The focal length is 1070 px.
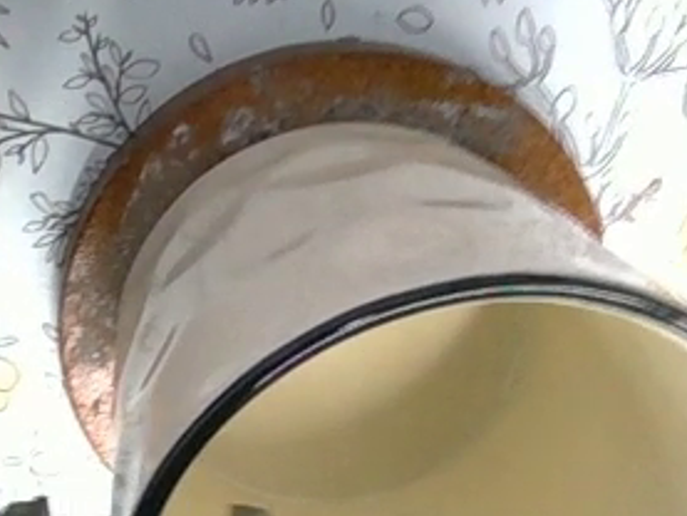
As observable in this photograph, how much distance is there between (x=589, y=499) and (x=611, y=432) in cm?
1.2

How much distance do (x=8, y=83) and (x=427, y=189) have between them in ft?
0.285

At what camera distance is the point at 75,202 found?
0.206 meters

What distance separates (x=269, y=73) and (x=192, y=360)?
0.079 meters

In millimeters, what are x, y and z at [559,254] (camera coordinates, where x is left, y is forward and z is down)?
(-24, 131, 0)

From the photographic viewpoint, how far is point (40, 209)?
20.4 cm

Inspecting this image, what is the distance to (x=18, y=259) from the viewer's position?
20.7cm

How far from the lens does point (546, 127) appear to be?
0.724ft

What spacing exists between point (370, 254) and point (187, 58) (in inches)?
3.31

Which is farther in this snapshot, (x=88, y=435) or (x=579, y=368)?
(x=88, y=435)

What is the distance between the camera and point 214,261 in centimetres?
15.2

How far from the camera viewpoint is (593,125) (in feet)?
0.732

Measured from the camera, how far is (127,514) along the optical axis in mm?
124

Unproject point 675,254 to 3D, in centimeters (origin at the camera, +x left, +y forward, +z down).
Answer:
(-6.7, 23.8, 0.0)

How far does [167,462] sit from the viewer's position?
0.118 metres

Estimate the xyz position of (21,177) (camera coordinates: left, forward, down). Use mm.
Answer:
(62, 201, -16)

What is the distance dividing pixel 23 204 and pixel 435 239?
0.101 metres

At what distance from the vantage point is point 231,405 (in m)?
0.118

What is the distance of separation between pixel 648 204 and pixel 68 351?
0.396 feet
